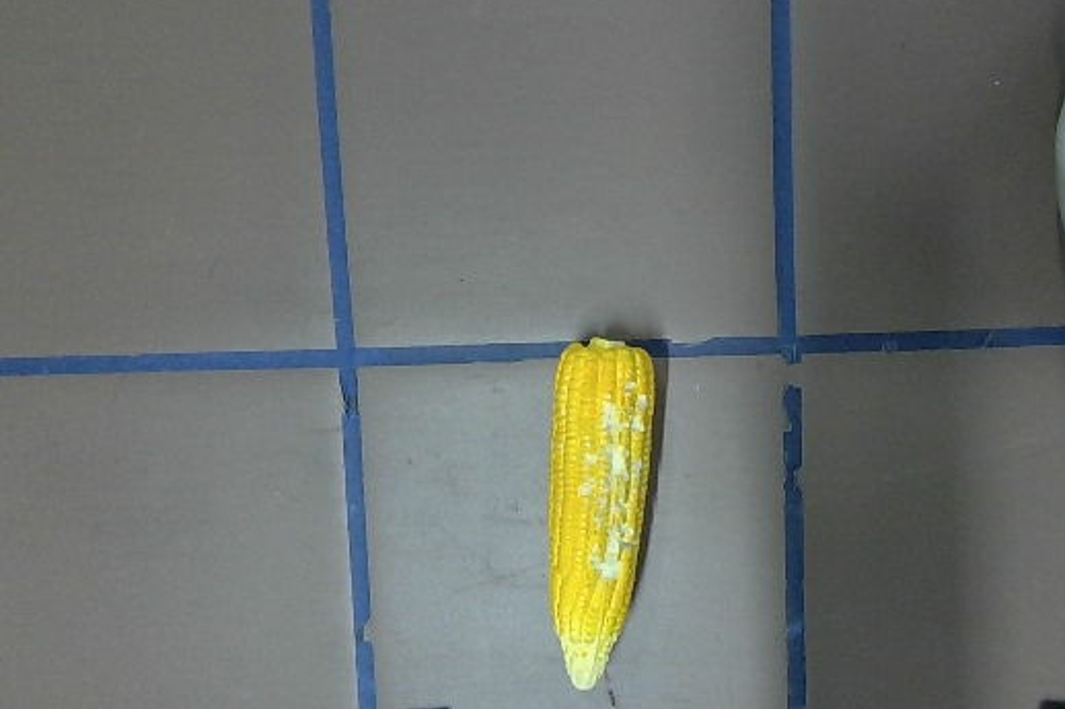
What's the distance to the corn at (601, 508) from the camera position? About 46.8 cm.
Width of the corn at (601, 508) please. Something like 5.0 cm.
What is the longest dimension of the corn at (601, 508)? Maybe 18.0 cm.
